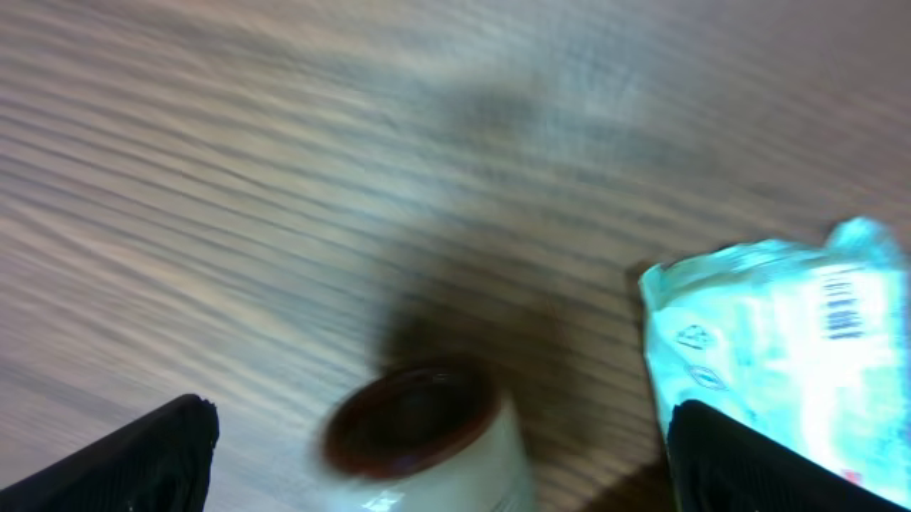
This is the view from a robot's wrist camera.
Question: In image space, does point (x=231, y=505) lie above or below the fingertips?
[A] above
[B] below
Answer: B

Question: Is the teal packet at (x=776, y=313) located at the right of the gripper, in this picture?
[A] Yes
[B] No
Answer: A

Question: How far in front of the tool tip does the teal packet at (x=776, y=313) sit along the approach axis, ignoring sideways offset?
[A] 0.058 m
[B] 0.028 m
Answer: A

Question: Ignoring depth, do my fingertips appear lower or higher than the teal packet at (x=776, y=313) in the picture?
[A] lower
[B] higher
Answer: A

